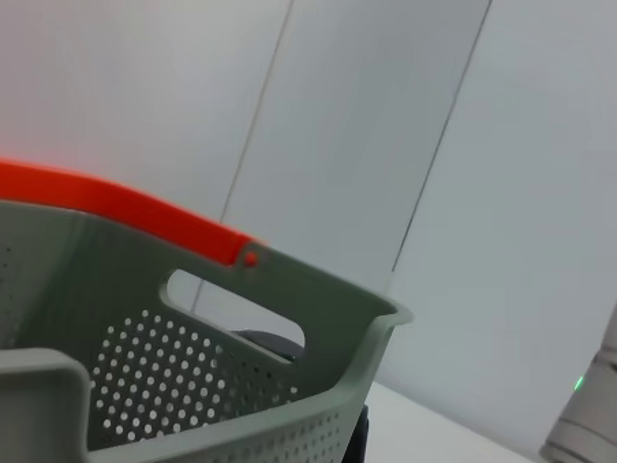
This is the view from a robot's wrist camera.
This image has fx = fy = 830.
Query: Looking from the camera, how much further away is the spot at (371,280) than the spot at (249,376)? Give it in cm.
Result: 54.2
Query: How much more remote from the camera is the spot at (449,400) than the spot at (63,460)? Give it in cm.
Result: 76.9
Query: Find the distance between the spot at (348,450) and the camera. Give it in cm.
Result: 53.2
